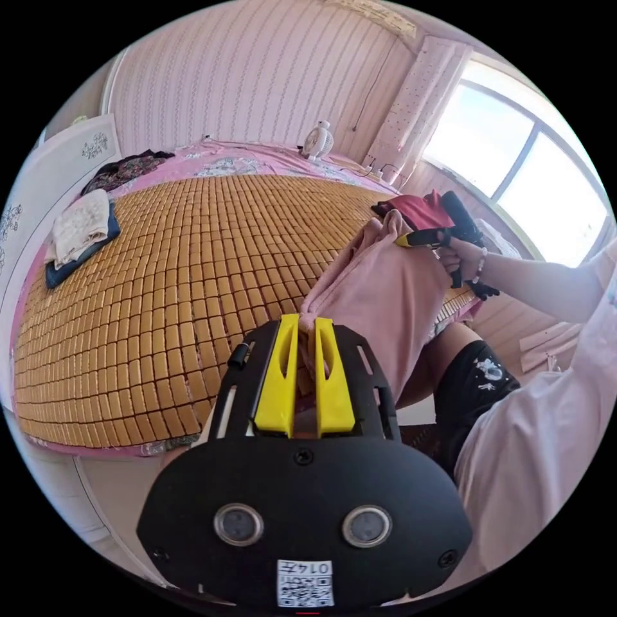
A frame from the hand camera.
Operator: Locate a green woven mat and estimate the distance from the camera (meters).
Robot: Not visible.
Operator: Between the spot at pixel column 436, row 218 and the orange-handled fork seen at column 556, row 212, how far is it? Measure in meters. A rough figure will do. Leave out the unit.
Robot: Orange-handled fork not visible.
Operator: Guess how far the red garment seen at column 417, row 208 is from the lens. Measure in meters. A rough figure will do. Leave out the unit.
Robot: 0.56
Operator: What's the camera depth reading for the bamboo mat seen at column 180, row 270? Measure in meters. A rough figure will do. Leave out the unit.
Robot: 0.27
